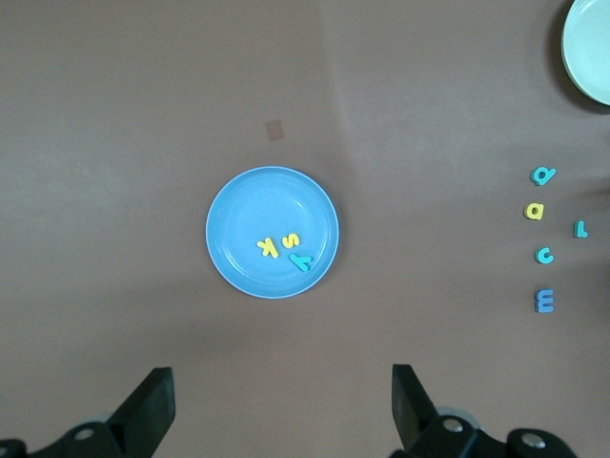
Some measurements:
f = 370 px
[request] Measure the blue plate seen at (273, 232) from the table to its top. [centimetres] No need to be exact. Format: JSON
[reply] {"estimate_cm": 2}
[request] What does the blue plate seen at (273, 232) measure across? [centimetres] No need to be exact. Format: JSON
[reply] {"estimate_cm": 20}
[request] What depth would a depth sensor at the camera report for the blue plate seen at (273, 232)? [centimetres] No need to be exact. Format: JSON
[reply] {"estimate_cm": 57}
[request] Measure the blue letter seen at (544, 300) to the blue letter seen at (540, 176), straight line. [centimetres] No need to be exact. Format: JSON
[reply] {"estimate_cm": 19}
